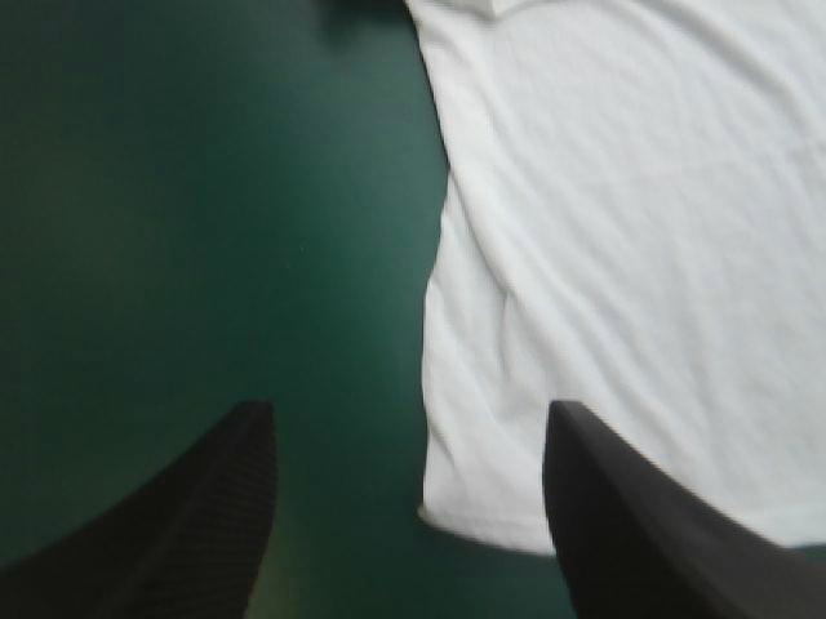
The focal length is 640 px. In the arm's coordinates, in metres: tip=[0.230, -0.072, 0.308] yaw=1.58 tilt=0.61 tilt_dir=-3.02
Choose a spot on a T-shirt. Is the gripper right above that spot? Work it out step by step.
T-shirt: pixel (629, 267)
Where the gripper would land: (446, 436)
Error right in the picture ≈ 0.106 m
Error up in the picture ≈ 0.090 m
Picture right, in the arm's axes = (cos(yaw), sin(yaw)) = (cos(1.58), sin(1.58)) = (-0.009, 1.000)
Picture up, in the arm's axes = (-sin(yaw), cos(yaw)) = (-1.000, -0.009)
Move = error right · picture right + error up · picture up = 0.106 · (-0.009, 1.000) + 0.090 · (-1.000, -0.009) = (-0.091, 0.105) m
Goal = tip + move = (0.230, -0.072) + (-0.091, 0.105) = (0.139, 0.033) m
Distance to move = √((-0.091)² + 0.105²) = 0.139 m
Lined up (within 0.02 m)? 0.139 ≥ 0.02, so no
